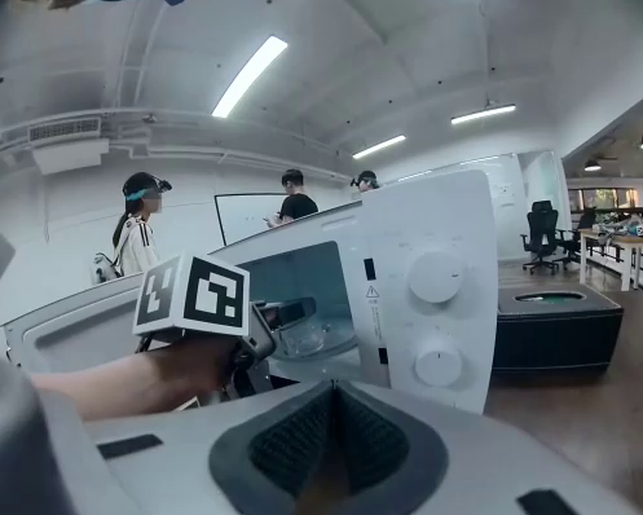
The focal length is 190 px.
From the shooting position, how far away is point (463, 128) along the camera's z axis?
369.3 centimetres

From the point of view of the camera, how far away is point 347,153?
15.521ft

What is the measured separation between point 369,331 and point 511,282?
3469mm

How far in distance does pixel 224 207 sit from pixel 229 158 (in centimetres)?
178.3

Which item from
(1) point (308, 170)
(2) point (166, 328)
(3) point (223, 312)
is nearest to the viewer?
(2) point (166, 328)

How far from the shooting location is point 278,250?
0.248 metres

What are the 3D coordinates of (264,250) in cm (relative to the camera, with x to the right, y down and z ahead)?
(-7.7, -1.0, 26.1)

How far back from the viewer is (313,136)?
15.761 ft

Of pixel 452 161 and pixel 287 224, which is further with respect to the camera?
pixel 452 161

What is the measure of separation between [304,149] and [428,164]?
308.2 centimetres

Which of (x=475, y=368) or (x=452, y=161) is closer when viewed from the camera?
(x=475, y=368)

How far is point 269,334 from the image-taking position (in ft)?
0.587

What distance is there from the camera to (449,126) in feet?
12.704

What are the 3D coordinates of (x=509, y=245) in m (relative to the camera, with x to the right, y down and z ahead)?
(4.159, -0.419, 3.320)

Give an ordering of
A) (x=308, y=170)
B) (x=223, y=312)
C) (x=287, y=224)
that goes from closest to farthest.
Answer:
1. (x=223, y=312)
2. (x=287, y=224)
3. (x=308, y=170)

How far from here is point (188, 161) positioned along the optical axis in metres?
2.926

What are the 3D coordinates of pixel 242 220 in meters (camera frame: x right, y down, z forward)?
(-0.840, -0.404, 2.038)

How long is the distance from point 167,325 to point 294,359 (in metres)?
0.237

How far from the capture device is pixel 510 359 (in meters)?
0.182

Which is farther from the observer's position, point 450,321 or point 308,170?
point 308,170

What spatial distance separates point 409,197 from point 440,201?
0.022 m

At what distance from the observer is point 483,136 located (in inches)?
136.11

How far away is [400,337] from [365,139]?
5931mm
